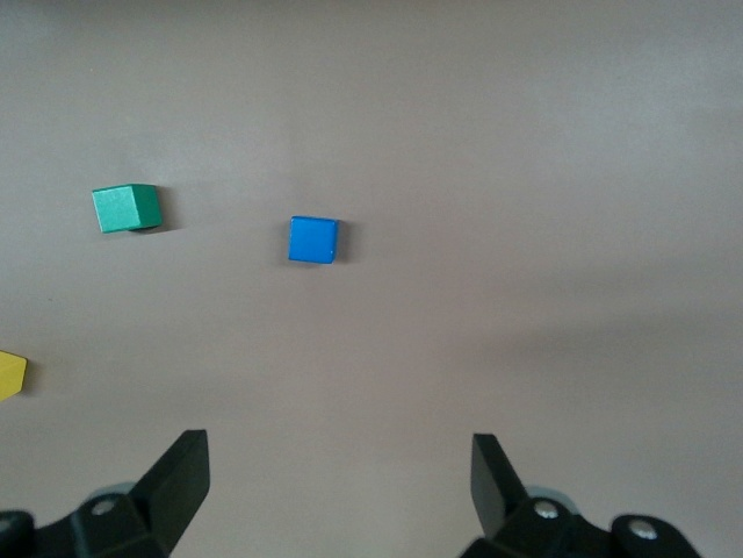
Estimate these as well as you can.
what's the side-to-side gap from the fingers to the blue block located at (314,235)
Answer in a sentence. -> For the fingers to line up with the blue block located at (314,235), the hand should shift 5.4 centimetres to the left.
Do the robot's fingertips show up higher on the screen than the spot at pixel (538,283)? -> No.
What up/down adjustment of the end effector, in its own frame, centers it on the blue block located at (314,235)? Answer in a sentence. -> In end-effector coordinates, the vertical delta from the gripper's pointing axis to the blue block located at (314,235) is 7.0 centimetres up.
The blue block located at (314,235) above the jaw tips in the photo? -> Yes.
